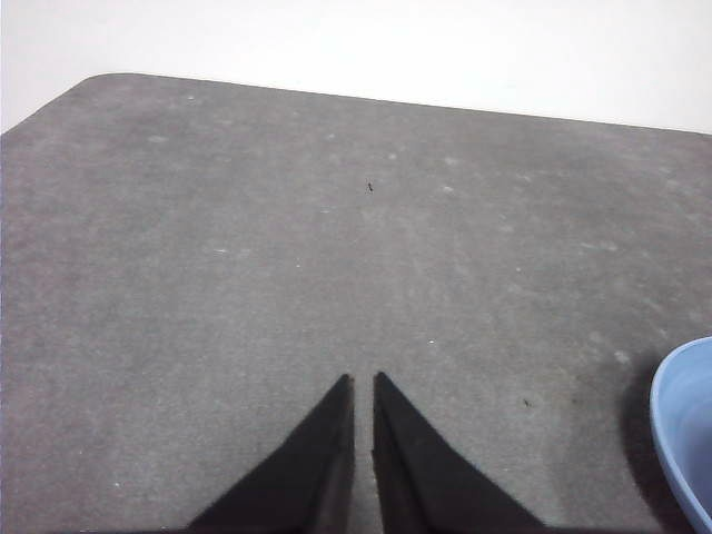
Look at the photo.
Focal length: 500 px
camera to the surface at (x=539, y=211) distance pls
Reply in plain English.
Close to 18.4 inches.

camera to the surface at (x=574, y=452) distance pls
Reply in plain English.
Close to 9.9 inches.

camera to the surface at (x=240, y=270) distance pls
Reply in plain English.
Close to 13.4 inches.

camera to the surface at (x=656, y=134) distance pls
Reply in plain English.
Close to 28.2 inches.

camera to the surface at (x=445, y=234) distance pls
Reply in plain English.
Close to 16.3 inches.

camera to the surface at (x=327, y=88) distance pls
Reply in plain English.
Close to 27.0 inches.

